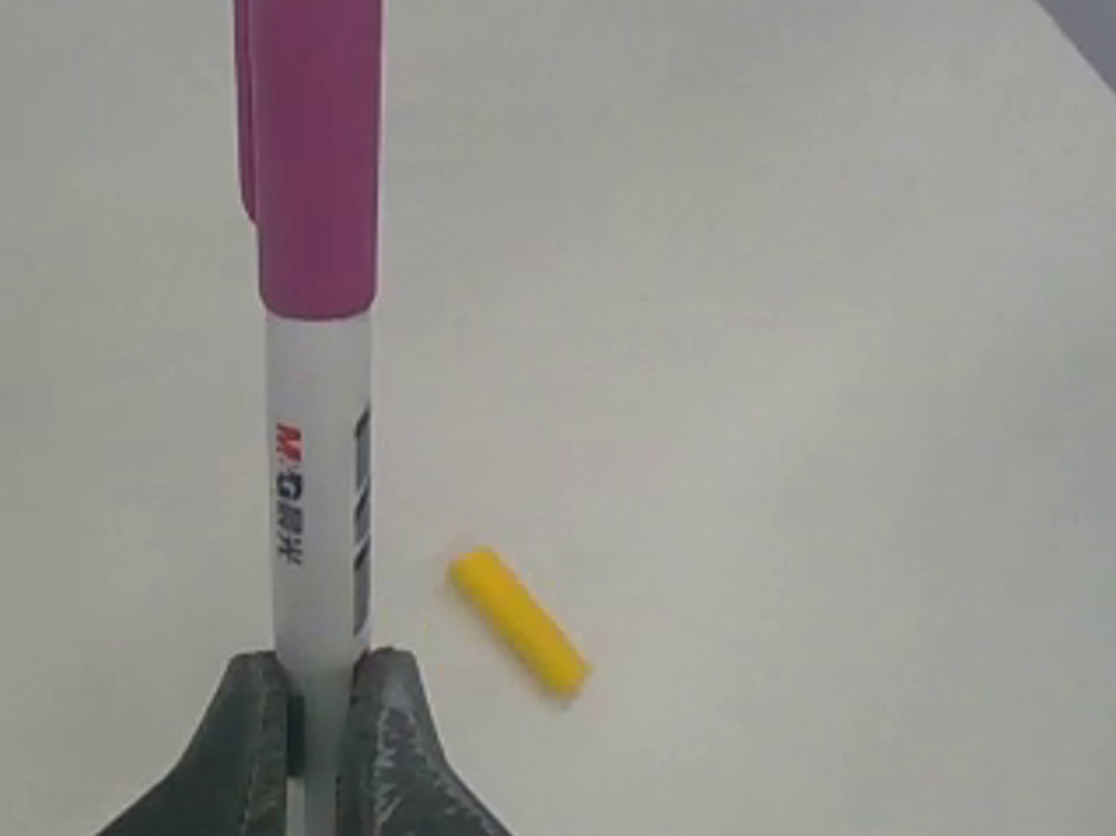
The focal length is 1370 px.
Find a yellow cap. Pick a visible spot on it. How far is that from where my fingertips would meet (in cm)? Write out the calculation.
Where the fingertips would meet: pixel (330, 682), depth ≈ 14.8 cm
Yellow cap: pixel (484, 582), depth ≈ 32.9 cm
Ahead = object depth - fingertip depth = 32.9 - 14.8 = 18.1 cm
Right of the fingertips ≈ 2.7 cm
Down from the fingertips ≈ 0.6 cm
Distance = √(ahead² + right² + down²) = √(18.1² + 2.7² + 0.6²) = 18.3 cm
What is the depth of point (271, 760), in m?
0.111
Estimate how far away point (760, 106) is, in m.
0.462
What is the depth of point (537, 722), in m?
0.329
